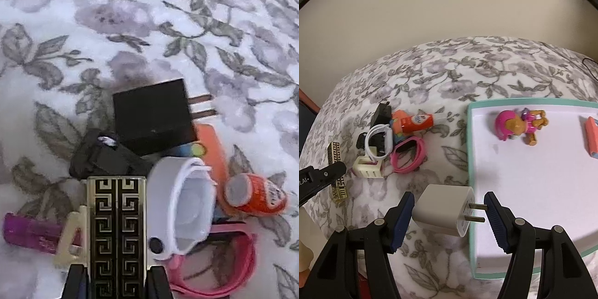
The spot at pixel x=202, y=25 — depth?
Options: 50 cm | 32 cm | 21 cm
32 cm
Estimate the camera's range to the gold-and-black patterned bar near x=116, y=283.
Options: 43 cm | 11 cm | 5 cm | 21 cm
11 cm
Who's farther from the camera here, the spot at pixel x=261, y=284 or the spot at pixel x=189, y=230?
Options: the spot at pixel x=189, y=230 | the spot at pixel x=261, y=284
the spot at pixel x=261, y=284
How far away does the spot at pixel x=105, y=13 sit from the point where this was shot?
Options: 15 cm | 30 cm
30 cm
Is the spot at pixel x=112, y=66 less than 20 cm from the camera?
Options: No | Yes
No
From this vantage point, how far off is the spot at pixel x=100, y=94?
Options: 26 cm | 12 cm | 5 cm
26 cm
